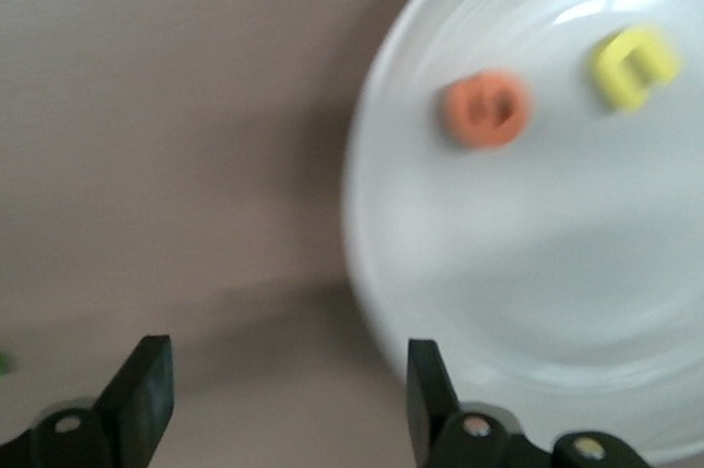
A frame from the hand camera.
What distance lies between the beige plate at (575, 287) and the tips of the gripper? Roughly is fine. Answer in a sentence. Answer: The gap from the gripper tips to the beige plate at (575, 287) is around 115 millimetres.
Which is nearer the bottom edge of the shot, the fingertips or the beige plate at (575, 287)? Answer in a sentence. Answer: The fingertips are closer to the bottom edge than the beige plate at (575, 287).
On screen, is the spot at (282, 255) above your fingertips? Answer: Yes.
